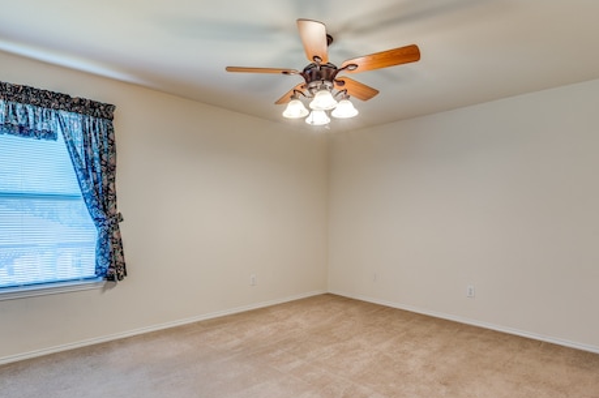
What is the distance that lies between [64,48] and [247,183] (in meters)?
2.45

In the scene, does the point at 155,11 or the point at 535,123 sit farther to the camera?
the point at 535,123

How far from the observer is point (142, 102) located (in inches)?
144

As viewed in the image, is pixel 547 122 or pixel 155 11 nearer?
pixel 155 11

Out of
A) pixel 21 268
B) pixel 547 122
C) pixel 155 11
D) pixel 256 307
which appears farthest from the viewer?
pixel 256 307

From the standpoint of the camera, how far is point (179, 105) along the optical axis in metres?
3.96

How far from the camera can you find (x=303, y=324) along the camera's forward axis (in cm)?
406

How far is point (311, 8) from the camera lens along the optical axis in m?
2.28

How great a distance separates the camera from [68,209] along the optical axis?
3.11 metres

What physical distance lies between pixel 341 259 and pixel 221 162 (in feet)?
7.95

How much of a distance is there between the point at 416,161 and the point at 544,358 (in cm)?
251

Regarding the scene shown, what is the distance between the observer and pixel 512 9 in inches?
95.7

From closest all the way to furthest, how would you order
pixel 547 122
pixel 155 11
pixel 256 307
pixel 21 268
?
1. pixel 155 11
2. pixel 21 268
3. pixel 547 122
4. pixel 256 307

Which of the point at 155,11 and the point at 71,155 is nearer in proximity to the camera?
the point at 155,11

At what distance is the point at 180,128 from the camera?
13.0 feet

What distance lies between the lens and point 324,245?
18.7 ft

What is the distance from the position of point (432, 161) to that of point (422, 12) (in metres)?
2.56

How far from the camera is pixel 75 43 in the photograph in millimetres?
2682

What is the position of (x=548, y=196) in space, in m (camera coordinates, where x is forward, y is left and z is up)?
(3.87, -2.49, 0.02)

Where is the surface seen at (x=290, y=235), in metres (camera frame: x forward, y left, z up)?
(5.19, 0.15, -0.54)

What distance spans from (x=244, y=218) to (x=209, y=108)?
1424 mm

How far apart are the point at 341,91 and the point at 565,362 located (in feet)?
9.88

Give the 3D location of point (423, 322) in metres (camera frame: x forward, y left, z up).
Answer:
(4.27, -1.42, -1.45)
